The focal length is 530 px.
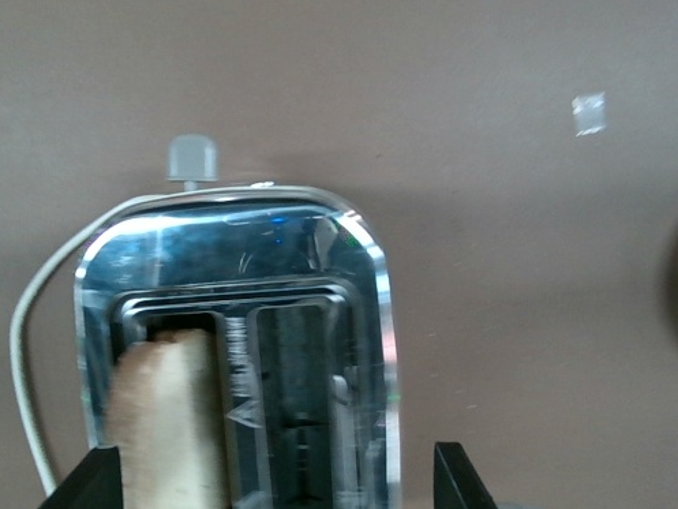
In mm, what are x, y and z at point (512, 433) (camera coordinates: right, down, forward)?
(154, 160, 478)

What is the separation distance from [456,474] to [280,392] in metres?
0.145

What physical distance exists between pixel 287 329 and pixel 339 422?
5.4 cm

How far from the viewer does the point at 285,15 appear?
1.325 ft

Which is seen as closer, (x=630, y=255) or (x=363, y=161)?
(x=363, y=161)

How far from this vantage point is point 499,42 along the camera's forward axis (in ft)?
1.392

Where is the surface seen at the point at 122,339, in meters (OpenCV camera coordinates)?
(-0.104, 0.040, 0.247)

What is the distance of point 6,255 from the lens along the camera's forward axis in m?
0.409

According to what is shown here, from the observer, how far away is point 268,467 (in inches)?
10.47

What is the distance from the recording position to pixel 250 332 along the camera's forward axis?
9.88 inches

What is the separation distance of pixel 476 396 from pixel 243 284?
300 mm

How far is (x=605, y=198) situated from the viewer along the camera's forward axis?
453mm

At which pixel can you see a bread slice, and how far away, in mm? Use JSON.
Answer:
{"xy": [163, 448], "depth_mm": 222}

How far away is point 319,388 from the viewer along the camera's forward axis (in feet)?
0.876

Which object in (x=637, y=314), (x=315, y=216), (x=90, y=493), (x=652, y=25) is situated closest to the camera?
(x=90, y=493)

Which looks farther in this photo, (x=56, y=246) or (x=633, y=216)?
(x=633, y=216)

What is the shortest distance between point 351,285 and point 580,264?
288 millimetres

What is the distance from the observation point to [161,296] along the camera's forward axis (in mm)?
243
